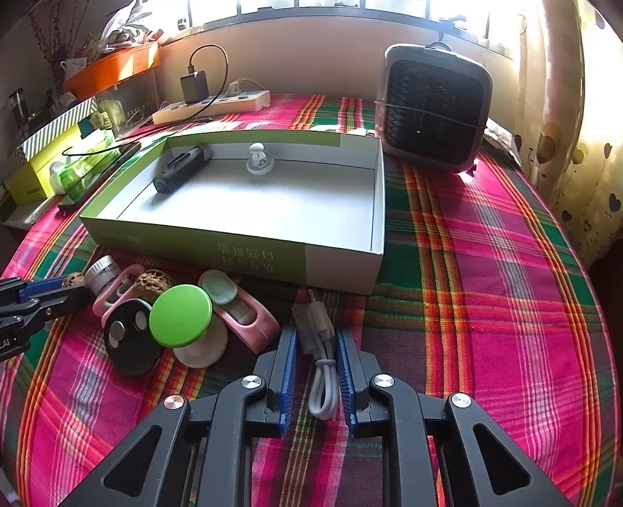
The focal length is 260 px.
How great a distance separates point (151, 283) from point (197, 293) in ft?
0.113

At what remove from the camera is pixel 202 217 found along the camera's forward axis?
191mm

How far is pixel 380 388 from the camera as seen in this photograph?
0.232ft

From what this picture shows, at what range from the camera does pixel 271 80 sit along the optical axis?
488mm

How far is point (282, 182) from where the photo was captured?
0.718ft

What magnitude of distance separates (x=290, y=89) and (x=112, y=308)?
0.562 metres

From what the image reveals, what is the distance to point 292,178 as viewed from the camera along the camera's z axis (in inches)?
8.77

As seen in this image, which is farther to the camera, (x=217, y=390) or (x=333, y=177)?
(x=333, y=177)

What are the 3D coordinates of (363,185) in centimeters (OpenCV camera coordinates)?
(4.5, -6.0, 21.5)

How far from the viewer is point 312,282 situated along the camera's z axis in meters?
0.142

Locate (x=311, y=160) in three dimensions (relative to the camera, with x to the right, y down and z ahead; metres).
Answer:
(0.000, -0.091, 0.239)

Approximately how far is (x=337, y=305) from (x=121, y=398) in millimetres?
139

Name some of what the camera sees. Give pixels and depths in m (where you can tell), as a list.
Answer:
- green round lid (181, 316): 0.102 m
- coiled white USB cable (322, 355)
- small dark fan heater (434, 106): 0.195 m

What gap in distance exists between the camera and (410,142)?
0.752ft

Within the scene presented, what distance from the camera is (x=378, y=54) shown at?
0.404 metres

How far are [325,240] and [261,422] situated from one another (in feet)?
0.418

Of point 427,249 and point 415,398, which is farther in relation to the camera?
point 427,249
